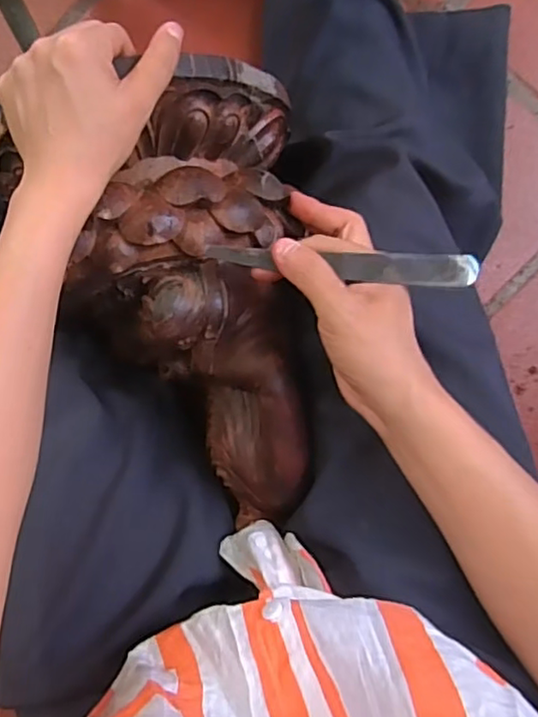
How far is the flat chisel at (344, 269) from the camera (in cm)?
35.4
